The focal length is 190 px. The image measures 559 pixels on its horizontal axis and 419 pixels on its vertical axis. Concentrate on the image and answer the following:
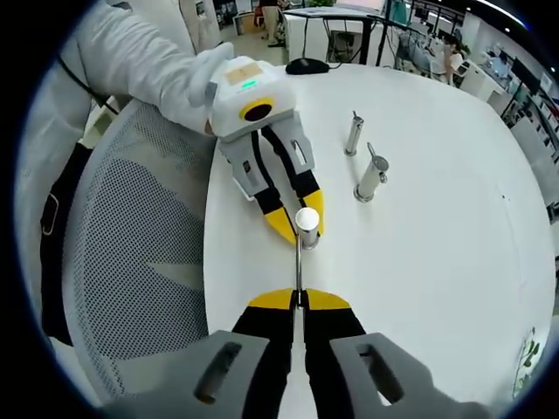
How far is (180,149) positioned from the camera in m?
0.23

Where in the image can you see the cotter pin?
(297,263)

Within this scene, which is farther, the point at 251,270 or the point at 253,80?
the point at 251,270

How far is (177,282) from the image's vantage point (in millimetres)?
192

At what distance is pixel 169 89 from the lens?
152mm

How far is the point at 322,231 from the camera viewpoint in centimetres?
19.1

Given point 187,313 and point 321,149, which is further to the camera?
point 321,149

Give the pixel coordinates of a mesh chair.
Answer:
[132,253]

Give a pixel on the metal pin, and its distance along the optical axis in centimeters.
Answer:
[306,227], 14.2 centimeters

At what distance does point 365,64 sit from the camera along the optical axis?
61.4cm

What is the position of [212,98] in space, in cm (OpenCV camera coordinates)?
(-6.2, -8.7, 11.4)

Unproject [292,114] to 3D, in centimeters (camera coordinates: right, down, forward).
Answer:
(0.0, -9.2, 16.2)

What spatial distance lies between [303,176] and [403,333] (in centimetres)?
21.3

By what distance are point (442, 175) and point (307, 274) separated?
0.27 m

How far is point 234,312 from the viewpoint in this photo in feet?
0.57

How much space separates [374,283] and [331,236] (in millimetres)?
73

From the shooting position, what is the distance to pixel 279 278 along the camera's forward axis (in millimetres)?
188

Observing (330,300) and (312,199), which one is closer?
(330,300)

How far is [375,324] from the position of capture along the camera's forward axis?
158 millimetres

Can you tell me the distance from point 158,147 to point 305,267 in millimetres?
248
